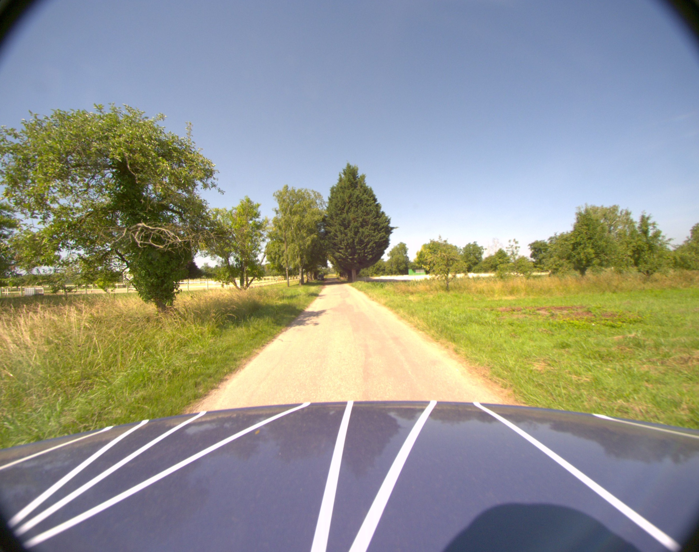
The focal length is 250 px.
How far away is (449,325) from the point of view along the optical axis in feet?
23.0

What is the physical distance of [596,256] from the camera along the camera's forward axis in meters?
16.0

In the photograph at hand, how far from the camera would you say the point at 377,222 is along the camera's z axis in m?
36.0

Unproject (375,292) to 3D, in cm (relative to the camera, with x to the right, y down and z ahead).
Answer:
(189, 102, 1888)

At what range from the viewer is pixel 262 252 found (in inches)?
665

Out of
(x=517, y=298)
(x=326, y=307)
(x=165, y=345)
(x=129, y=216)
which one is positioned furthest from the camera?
(x=517, y=298)

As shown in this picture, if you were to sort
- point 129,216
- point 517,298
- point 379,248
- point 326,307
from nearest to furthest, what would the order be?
1. point 129,216
2. point 326,307
3. point 517,298
4. point 379,248

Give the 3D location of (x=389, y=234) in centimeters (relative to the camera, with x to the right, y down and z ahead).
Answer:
(596, -678, 3754)

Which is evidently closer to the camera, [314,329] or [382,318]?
[314,329]

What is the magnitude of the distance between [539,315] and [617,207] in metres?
67.9

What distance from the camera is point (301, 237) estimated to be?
3328 centimetres

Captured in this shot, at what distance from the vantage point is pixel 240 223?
511 inches

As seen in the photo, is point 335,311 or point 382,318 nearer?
point 382,318

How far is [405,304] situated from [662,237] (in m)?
19.9

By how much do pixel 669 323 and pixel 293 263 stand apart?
31174 millimetres

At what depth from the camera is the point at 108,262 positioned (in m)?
7.89

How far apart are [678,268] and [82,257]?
34347mm

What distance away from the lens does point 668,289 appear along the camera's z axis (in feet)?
48.5

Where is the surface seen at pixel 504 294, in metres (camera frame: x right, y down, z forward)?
(9.08, 0.94, 14.55)

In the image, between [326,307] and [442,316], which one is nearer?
[442,316]

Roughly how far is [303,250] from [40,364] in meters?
34.1

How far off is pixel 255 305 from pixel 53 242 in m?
6.12

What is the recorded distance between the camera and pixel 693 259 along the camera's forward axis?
15.7 m
